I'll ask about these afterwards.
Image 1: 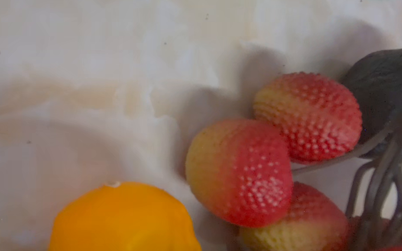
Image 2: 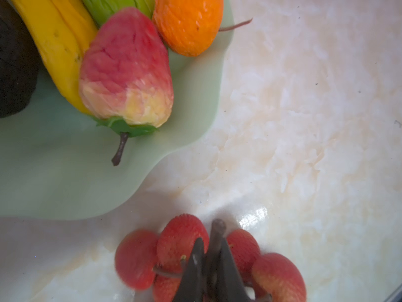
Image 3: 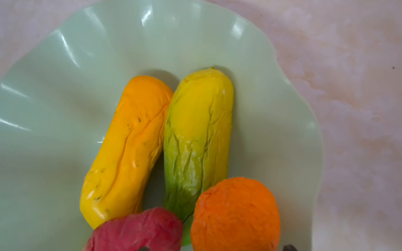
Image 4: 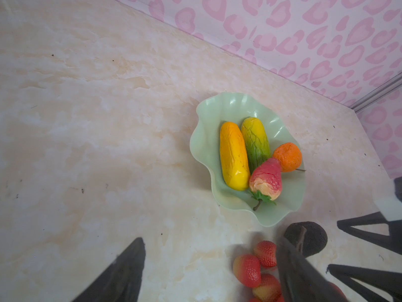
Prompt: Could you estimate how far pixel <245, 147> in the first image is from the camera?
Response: 10.3cm

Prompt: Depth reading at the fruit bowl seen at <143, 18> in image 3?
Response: 15.8cm

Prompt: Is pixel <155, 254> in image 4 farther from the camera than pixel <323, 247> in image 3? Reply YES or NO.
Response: YES

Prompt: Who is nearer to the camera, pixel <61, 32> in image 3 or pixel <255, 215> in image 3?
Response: Pixel <255, 215> in image 3

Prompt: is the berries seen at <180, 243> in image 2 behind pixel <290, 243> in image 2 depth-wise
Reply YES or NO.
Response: NO

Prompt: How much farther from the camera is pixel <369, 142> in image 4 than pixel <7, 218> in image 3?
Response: 46.5cm

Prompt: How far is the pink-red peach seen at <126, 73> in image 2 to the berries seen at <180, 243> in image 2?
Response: 11.0cm

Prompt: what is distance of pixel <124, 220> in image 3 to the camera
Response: 12.5cm

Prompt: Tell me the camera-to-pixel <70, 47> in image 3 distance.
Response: 16.6cm

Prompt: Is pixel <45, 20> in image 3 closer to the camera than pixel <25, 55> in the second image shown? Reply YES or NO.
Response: NO

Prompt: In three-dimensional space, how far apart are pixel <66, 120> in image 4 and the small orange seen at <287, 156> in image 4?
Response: 35.0cm

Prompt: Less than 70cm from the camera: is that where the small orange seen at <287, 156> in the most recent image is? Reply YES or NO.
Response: YES

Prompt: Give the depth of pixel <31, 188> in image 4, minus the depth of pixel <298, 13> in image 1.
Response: 3.9cm

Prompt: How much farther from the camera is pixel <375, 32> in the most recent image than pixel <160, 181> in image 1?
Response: 35.8cm

